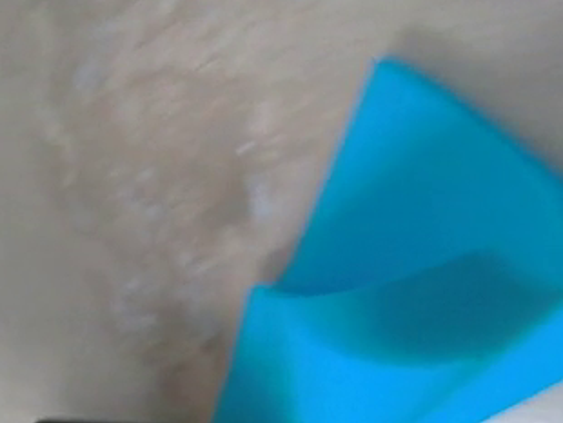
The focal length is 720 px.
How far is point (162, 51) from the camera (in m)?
0.17
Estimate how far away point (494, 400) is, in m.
0.14
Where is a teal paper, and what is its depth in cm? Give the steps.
Location: (454, 278)
Endpoints: (366, 91), (524, 397)
Apparent size = sqrt((524 - 366)^2 + (397 - 91)^2) = 344 px
True size ≈ 6.8 cm
Depth = focal length * true size / apparent size = 720 * 6.8 / 344 = 14.2 cm
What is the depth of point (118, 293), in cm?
21.3
